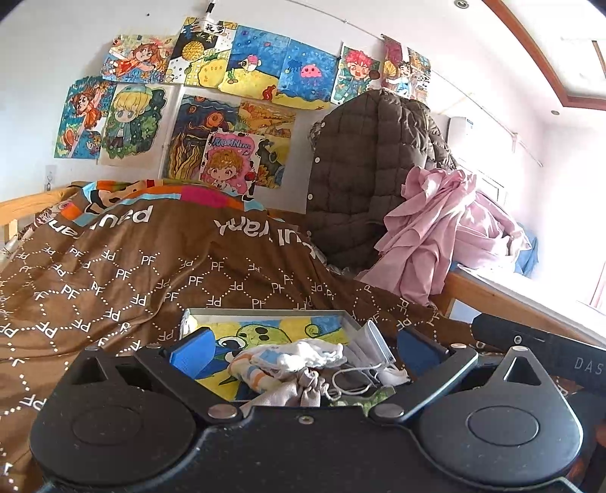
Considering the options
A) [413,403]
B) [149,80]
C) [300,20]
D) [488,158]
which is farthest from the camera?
[488,158]

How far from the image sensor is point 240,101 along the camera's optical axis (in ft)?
3.477

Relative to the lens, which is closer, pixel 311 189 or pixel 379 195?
pixel 379 195

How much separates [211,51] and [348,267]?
1.081 m

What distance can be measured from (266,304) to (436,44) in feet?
6.279

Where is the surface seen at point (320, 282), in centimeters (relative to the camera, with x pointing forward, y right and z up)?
(72.4, 3.7, -5.4)

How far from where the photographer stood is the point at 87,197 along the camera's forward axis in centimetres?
75.2

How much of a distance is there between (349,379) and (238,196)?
76.5 cm

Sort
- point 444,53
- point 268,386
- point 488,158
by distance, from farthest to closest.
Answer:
point 488,158, point 444,53, point 268,386

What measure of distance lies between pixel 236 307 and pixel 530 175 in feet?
9.376

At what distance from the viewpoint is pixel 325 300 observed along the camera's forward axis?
0.703 m

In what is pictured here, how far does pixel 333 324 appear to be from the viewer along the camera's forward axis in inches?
24.43

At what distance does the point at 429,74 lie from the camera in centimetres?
133.5

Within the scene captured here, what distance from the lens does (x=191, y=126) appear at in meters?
1.018

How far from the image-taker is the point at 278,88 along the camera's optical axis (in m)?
1.094

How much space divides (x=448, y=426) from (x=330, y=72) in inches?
57.50

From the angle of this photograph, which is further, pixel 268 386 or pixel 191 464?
pixel 268 386

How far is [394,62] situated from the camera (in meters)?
1.218

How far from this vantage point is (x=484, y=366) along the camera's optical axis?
7.8 centimetres

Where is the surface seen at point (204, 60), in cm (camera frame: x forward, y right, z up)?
(93.5, -43.9, 86.2)

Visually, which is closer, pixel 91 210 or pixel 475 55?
pixel 91 210

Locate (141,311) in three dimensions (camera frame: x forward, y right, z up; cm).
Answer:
(49.2, -32.9, -10.0)

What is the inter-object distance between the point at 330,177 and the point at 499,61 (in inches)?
84.60
